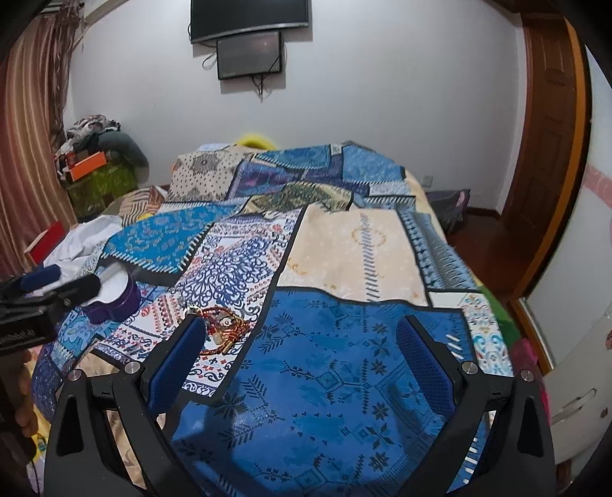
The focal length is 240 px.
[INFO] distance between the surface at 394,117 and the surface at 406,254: 138 centimeters
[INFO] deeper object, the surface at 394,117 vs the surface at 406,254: the surface at 394,117
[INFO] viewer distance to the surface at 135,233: 37 centimeters
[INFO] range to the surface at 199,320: 10 centimeters
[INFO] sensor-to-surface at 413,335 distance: 9 centimeters
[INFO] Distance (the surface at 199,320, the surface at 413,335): 10 centimeters
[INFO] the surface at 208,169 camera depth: 65 centimeters
